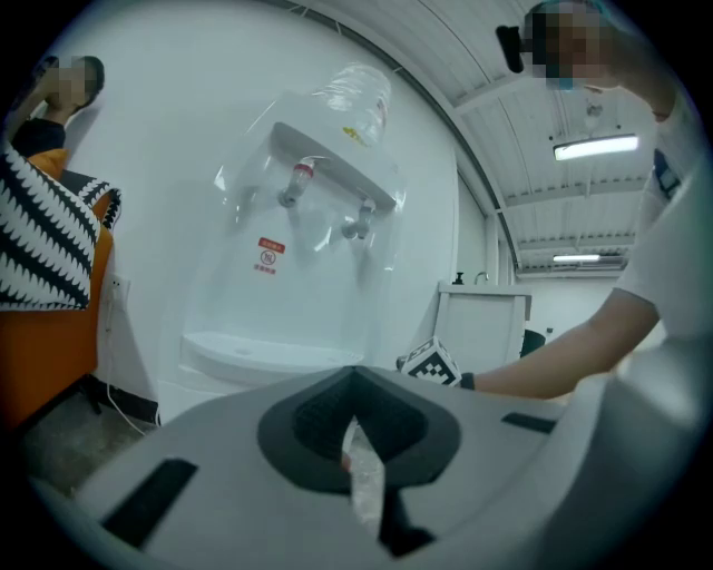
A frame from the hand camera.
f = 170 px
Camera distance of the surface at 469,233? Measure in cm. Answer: 175 centimetres.
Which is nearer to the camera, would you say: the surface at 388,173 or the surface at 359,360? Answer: The surface at 359,360.
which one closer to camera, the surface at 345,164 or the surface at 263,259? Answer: The surface at 263,259.
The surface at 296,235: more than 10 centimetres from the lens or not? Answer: Yes.
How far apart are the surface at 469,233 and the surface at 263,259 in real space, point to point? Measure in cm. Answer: 222 centimetres.
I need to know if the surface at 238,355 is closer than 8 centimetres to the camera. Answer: No.
